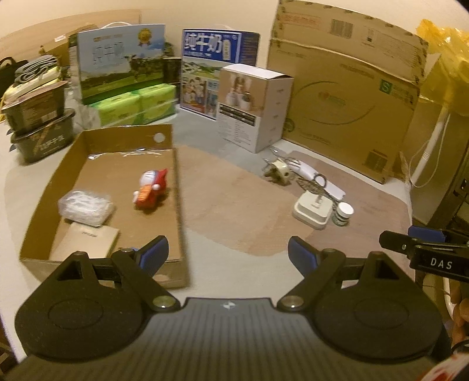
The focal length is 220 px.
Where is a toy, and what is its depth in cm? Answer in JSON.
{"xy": [152, 181], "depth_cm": 32.9}
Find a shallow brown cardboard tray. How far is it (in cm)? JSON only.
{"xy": [103, 161], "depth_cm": 42.1}
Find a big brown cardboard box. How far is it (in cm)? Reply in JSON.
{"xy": [351, 111], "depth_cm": 44.3}
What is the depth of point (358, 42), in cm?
35.0
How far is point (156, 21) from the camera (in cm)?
131.8
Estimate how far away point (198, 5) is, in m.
1.087
